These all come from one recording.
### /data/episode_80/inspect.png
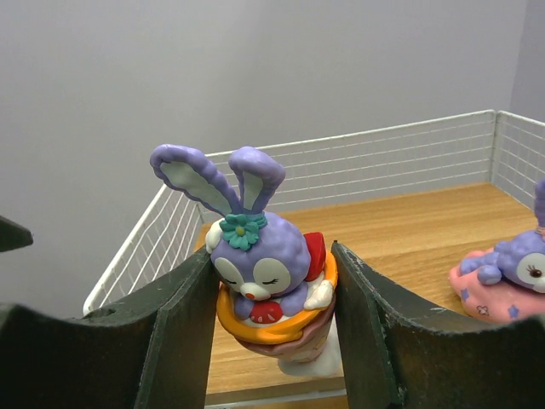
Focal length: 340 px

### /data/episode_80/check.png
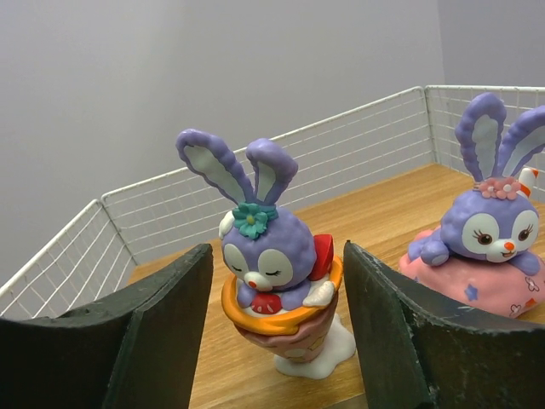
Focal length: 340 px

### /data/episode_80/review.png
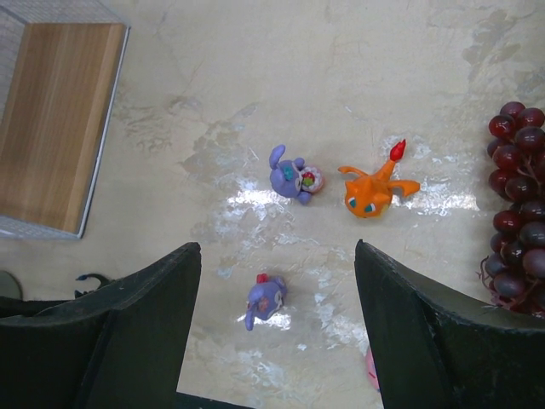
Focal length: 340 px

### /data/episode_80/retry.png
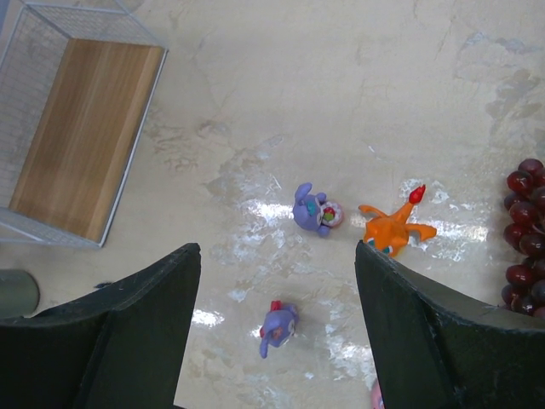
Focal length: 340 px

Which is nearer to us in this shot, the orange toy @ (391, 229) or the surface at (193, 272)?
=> The surface at (193, 272).
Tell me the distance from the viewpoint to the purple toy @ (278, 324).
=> 11.4 inches.
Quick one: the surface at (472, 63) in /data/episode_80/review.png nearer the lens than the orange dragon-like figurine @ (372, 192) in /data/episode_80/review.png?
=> No.
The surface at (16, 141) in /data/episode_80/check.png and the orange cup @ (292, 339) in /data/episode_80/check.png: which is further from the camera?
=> The surface at (16, 141) in /data/episode_80/check.png.
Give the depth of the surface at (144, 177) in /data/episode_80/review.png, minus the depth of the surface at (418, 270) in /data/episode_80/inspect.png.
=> 7.7 inches.
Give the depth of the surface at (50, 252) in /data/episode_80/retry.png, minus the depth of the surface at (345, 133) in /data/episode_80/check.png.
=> 7.9 inches.
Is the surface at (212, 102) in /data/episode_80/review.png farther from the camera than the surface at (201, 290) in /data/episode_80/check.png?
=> Yes.
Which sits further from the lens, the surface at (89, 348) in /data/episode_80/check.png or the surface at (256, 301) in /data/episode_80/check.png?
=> The surface at (256, 301) in /data/episode_80/check.png.
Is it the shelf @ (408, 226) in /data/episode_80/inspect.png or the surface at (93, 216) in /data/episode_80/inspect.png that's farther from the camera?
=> The surface at (93, 216) in /data/episode_80/inspect.png.
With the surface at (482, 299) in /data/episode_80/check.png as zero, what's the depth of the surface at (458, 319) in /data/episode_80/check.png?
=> -2.4 inches.
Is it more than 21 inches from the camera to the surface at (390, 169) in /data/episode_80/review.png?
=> No.
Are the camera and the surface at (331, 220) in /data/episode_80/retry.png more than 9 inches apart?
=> Yes.
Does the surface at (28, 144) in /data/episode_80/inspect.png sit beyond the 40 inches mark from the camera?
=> No.
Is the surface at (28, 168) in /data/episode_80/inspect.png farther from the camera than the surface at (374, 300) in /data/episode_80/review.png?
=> Yes.
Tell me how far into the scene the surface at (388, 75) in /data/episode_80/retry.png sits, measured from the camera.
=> 15.0 inches.
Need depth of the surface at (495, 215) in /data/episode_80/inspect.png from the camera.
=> 10.8 inches.
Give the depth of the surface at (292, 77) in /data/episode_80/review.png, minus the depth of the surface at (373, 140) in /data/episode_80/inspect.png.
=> 2.8 inches.
